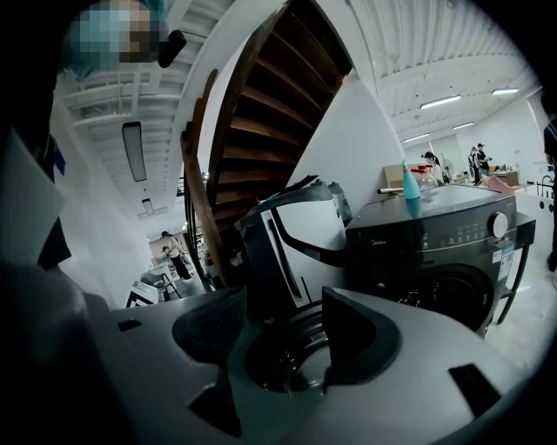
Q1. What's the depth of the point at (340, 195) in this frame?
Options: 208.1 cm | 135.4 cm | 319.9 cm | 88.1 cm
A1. 135.4 cm

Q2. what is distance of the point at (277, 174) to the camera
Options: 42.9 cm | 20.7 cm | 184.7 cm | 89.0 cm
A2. 184.7 cm

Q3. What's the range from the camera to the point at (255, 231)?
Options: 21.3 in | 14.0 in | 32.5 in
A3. 32.5 in

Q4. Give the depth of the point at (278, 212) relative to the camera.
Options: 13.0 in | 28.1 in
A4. 28.1 in

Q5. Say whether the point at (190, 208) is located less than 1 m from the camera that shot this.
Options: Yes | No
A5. No

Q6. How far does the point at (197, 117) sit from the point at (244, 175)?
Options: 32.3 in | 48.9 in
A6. 32.3 in

